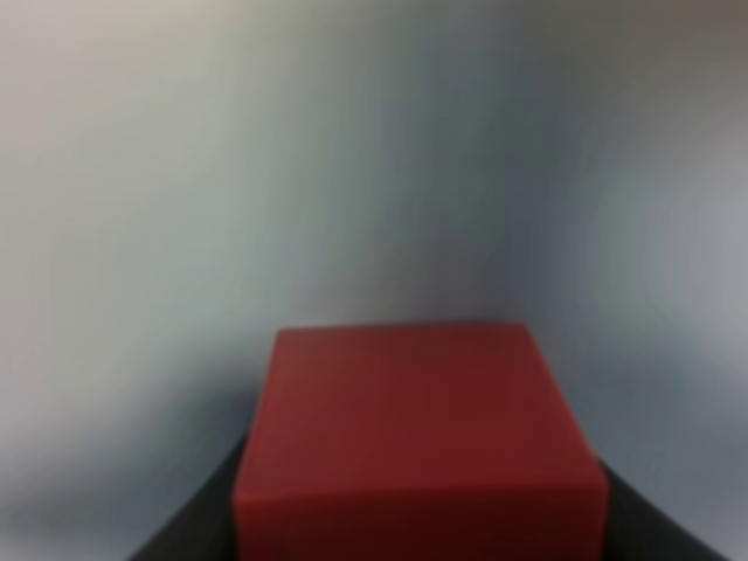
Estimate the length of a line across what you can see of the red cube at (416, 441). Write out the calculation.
Physical span ≈ 4.7 cm
Edge pixels: (248, 441), (586, 441)
Apparent span = 586 − 248 = 338 px
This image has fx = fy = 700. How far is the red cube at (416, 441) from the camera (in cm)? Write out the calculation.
Distance = focal length × physical span / apparent span = 700 × 4.7 / 338 = 9.7 cm
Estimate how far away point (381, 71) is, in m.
0.102
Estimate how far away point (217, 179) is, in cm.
10.6
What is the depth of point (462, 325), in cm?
12.1
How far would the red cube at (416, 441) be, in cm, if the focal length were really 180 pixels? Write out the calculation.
Distance = focal length × physical span / apparent span = 180 × 4.7 / 338 = 2.5 cm
